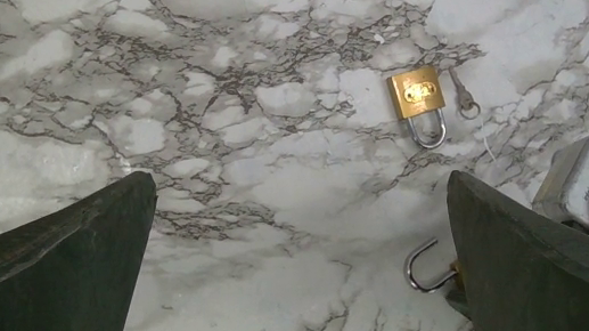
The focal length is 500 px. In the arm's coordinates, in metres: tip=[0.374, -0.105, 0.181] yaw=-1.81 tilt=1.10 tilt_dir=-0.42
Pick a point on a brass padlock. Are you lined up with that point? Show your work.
Brass padlock: pixel (414, 86)
Where the gripper would land if it went straight down: (218, 200)
Gap right in the picture ≈ 0.130 m
Gap up in the picture ≈ 0.080 m
Picture right, in the arm's axes = (cos(yaw), sin(yaw)) = (cos(-1.81), sin(-1.81)) = (-0.237, -0.972)
Picture up, in the arm's axes = (-sin(yaw), cos(yaw)) = (0.972, -0.237)
Move = gap right × picture right + gap up × picture up = 0.130 × (-0.237, -0.972) + 0.080 × (0.972, -0.237) = (0.047, -0.145) m
New position = tip + move = (0.374, -0.105) + (0.047, -0.145) = (0.421, -0.250) m
Distance to move = √(0.047² + (-0.145)²) = 0.152 m
Lined up (within 0.02 m)? 0.152 ≥ 0.02, so no
